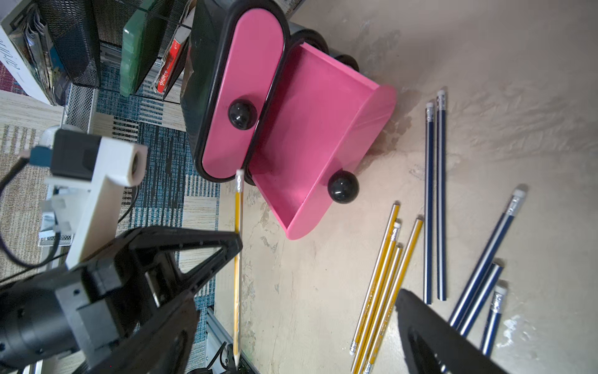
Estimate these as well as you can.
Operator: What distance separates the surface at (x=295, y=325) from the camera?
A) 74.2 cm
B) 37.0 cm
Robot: B
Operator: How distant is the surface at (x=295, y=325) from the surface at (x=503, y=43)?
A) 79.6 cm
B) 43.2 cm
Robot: B
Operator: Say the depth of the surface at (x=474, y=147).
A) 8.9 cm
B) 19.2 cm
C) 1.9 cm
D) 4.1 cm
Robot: B
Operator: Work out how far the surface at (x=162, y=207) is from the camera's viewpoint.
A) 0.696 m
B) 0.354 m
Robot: A
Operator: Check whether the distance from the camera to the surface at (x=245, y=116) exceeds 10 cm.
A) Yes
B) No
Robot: A
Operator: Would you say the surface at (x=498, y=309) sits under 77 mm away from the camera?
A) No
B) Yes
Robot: A
